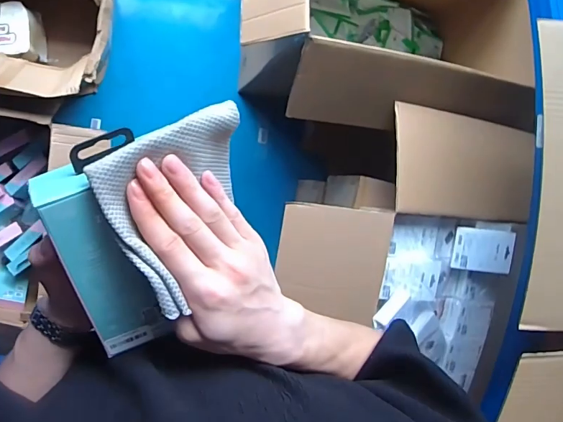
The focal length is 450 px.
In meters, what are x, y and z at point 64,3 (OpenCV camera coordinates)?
(-0.652, -0.645, 1.157)

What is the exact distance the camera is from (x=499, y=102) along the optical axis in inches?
42.80

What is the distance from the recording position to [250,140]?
1528 mm

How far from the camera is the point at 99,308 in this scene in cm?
31.7

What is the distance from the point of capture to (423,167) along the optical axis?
40.68 inches

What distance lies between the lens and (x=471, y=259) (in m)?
1.046

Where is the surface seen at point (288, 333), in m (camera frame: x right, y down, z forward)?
(0.010, 0.099, 0.356)

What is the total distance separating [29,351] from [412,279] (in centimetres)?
86.6

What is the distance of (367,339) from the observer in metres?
0.452

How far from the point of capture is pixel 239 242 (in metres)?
0.319

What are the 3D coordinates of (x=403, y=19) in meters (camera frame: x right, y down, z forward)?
(0.485, -0.647, 1.491)

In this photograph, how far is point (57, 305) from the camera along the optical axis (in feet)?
1.157

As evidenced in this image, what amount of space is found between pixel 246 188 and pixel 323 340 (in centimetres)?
123.4

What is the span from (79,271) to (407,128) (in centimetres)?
87.3

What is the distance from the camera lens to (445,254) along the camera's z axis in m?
1.092
